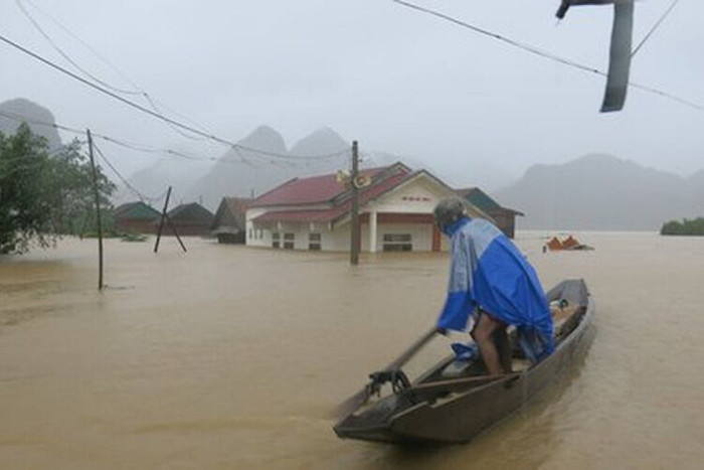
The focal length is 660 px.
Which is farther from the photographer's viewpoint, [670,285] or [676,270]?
[676,270]

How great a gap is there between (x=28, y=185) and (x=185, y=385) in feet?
65.4

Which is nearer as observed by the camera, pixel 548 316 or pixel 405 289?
pixel 548 316

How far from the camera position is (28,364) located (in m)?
7.90

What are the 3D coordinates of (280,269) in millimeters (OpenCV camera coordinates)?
(-2347, 1116, 21594)

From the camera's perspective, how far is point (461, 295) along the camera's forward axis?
18.5 feet

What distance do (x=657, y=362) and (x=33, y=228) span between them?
2326 cm

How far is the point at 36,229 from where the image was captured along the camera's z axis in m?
25.0

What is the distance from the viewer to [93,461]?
4.95 m

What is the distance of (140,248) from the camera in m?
37.8

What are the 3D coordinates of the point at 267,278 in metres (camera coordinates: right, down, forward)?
(-2.37, 1.21, 18.48)

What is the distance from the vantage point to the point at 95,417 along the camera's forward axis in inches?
233

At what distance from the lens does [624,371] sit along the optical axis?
7.68 metres

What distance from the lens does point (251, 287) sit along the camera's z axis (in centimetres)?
1616

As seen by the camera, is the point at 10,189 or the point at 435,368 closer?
the point at 435,368

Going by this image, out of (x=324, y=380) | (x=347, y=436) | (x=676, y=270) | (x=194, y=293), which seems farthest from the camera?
(x=676, y=270)

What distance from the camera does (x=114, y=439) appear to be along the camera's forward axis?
5.41 meters

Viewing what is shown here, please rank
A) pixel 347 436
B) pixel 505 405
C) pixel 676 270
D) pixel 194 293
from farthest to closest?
pixel 676 270, pixel 194 293, pixel 505 405, pixel 347 436

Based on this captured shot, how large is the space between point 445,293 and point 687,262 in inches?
649

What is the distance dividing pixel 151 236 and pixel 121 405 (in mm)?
59689

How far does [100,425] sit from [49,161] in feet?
69.0

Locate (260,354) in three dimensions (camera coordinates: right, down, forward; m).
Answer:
(-1.16, 1.52, 8.42)

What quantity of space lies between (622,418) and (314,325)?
5.56 m
